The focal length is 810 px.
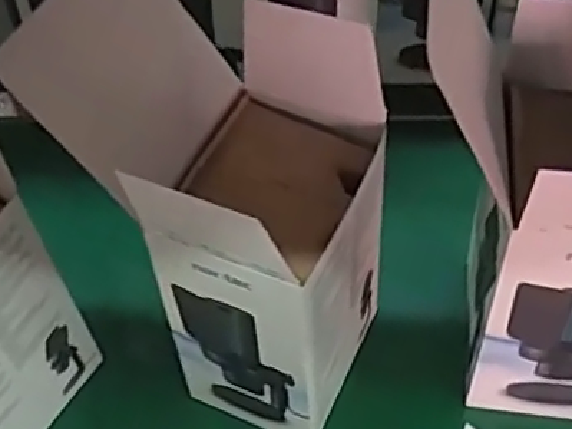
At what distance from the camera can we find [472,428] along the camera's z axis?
65.8cm

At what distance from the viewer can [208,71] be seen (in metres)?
0.570

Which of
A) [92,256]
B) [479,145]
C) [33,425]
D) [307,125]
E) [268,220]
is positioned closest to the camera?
[479,145]

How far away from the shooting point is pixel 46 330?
24.58 inches

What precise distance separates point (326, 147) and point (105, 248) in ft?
1.412

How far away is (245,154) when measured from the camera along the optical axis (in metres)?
0.559

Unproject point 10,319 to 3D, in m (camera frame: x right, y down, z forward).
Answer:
(-0.199, 0.075, 0.575)

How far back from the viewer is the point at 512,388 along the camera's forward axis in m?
0.641

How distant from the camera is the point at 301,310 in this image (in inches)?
19.85

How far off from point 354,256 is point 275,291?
10.1 cm

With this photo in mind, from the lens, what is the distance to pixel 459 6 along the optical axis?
0.499 meters

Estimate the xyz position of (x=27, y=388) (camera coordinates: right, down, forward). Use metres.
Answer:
(-0.204, 0.137, 0.628)

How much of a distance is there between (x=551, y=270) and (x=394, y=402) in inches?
11.16

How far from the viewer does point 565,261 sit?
51.4cm

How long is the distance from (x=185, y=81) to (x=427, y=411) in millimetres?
394

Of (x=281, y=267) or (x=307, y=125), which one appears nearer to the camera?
(x=281, y=267)

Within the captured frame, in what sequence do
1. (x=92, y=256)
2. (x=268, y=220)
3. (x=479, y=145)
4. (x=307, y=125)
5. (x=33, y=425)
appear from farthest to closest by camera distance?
1. (x=92, y=256)
2. (x=33, y=425)
3. (x=307, y=125)
4. (x=268, y=220)
5. (x=479, y=145)

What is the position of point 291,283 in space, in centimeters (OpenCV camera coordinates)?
(0.3, 4.1, 48.1)

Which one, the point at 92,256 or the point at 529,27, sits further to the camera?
the point at 92,256

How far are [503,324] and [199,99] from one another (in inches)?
10.33

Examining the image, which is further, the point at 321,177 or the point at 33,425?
the point at 33,425

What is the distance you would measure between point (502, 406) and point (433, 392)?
0.375 ft

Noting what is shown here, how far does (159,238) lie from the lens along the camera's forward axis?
512 mm
